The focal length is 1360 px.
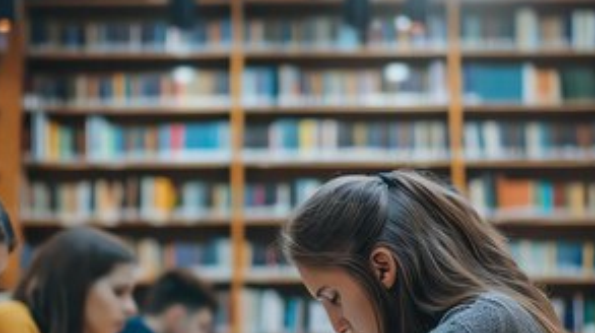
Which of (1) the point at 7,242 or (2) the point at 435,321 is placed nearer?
(2) the point at 435,321

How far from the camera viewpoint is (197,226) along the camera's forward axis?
7.78 meters

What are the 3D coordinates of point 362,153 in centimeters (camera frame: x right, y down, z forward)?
(36, -7, 764)

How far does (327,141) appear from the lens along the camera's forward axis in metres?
7.62

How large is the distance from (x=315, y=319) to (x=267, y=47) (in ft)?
5.10

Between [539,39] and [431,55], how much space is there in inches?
24.1

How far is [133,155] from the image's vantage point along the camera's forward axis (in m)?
7.64

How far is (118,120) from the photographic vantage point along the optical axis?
7867mm

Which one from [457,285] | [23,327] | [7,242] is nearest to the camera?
[457,285]

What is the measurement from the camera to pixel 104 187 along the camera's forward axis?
765 centimetres

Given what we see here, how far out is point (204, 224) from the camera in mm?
7707

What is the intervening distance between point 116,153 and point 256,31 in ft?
3.46

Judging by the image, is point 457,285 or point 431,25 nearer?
point 457,285

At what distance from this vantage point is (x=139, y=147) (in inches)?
302

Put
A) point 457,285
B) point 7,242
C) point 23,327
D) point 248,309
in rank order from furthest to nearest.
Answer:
point 248,309 > point 23,327 > point 7,242 > point 457,285

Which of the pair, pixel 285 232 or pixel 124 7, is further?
pixel 124 7

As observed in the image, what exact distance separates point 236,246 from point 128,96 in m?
1.06

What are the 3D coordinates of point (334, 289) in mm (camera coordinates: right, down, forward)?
(46, 155, 1715)

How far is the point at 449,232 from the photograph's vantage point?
1680 mm

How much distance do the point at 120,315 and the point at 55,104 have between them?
461 cm

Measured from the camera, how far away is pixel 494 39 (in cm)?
771

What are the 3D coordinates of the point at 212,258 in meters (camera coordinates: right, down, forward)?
(-0.48, 0.51, 7.55)

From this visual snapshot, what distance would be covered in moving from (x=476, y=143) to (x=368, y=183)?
600 centimetres
